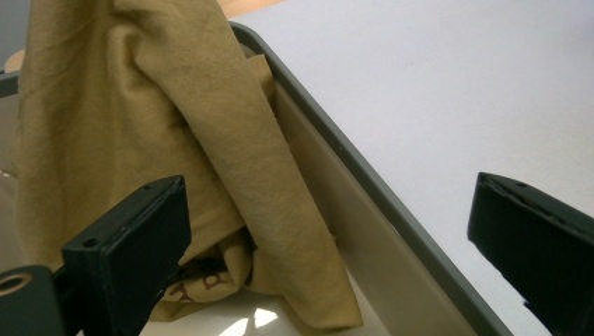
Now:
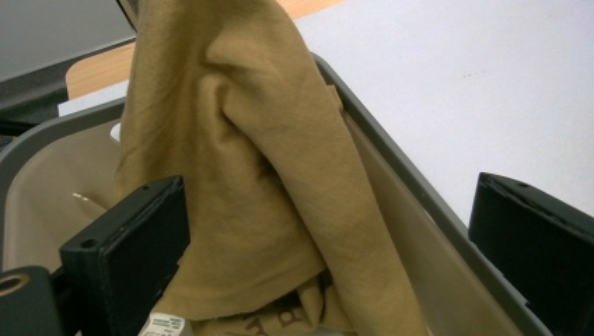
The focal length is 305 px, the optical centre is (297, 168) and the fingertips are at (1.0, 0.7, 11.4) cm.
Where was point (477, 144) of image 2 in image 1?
[415, 125]
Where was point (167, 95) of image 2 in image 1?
[70, 39]
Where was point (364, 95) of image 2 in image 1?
[311, 81]
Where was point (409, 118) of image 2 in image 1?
[353, 101]
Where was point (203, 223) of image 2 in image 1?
[119, 179]
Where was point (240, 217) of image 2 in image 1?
[151, 167]
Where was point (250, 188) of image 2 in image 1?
[160, 136]
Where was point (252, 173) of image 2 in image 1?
[163, 122]
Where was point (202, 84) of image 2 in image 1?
[111, 34]
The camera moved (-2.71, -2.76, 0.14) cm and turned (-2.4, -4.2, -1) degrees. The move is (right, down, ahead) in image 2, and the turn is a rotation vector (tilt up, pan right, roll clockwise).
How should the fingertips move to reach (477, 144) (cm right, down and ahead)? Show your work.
Same point in image 1: (415, 125)
Lens distortion: small
With the camera's turn undone = (415, 125) rotated by (2.4, 4.2, 1) degrees = (443, 113)
Disparity in x = 443 - 477 = -34 px
Pixels from centre = 443 - 297 = 146 px
Depth = (focal length * move right - pixels from centre * move ahead) / disparity = (305 * (-2.71) - 146 * 0.14) / (-34) = (-826.55 - 20.44) / (-34) = -846.99 / (-34) = 24.9 cm
Right of the camera = (x - centre x) * depth / focal length = (477 - 297) * 24.9 / 305 = 14.7 cm
Down from the camera = (y - centre y) * depth / focal length = (144 - 168) * 24.9 / 305 = -2.0 cm
Offset = (right, down, depth) - fingertips = (14.7, -2.0, 24.9) - (1.0, 0.7, 11.4) = (13.7, -2.7, 13.5) cm
If I closed now, would that point be between the fingertips? no
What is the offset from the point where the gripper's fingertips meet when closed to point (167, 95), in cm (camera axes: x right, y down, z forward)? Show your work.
Same point in image 1: (70, 39)
Lens distortion: small
With the camera's turn undone = (70, 39) rotated by (2.4, 4.2, 1) degrees = (102, 27)
Disparity in y = 27 - 95 = -68 px
Pixels from centre = 27 - 168 = -141 px
Depth = (focal length * move down - pixels from centre * move ahead) / disparity = (305 * (-2.76) - (-141) * 0.14) / (-68) = (-841.8 - (-19.74)) / (-68) = -822.06 / (-68) = 12.1 cm
Right of the camera = (x - centre x) * depth / focal length = (167 - 297) * 12.1 / 305 = -5.2 cm
Down from the camera = (y - centre y) * depth / focal length = (95 - 168) * 12.1 / 305 = -2.9 cm
Offset = (right, down, depth) - fingertips = (-5.2, -2.9, 12.1) - (1.0, 0.7, 11.4) = (-6.2, -3.6, 0.7) cm
If I closed now, would that point be between the fingertips? no
